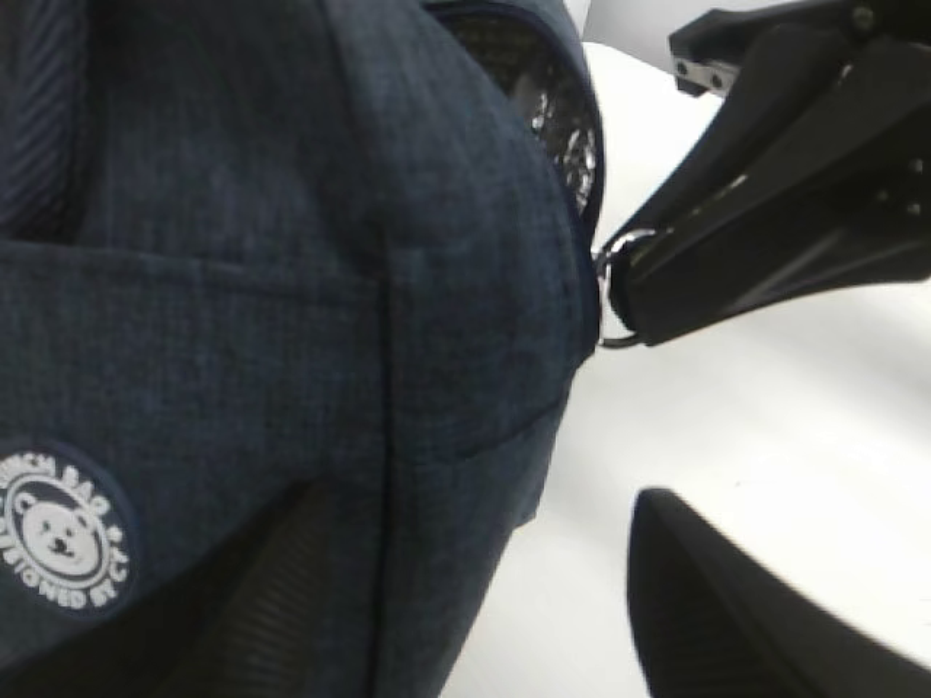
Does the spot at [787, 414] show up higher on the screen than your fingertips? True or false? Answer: true
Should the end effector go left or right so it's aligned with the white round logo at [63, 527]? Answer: left
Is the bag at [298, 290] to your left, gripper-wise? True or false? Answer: true
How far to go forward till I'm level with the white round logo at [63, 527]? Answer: 0.6 centimeters
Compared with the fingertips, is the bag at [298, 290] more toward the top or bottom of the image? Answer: top
